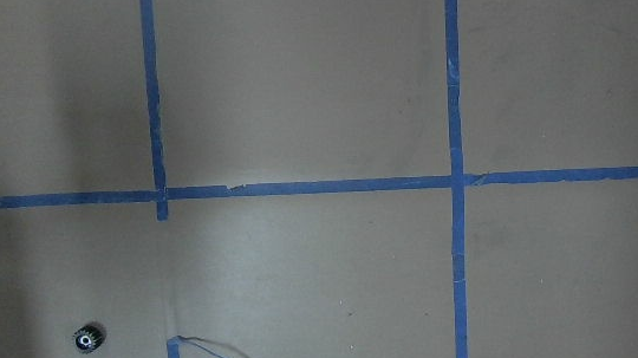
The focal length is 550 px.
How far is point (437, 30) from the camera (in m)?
0.437
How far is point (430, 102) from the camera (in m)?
0.444
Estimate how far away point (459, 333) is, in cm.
46.8
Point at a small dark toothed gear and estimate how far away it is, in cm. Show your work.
Position in the image: (88, 338)
Opposite edges: (76, 344), (101, 332)
Apparent span = sqrt((101 - 76)^2 + (344 - 332)^2) = 28 px
True span ≈ 2.2 cm
Distance from the camera = focal length * true span / apparent span = 550 * 2.2 / 28 = 43.2 cm
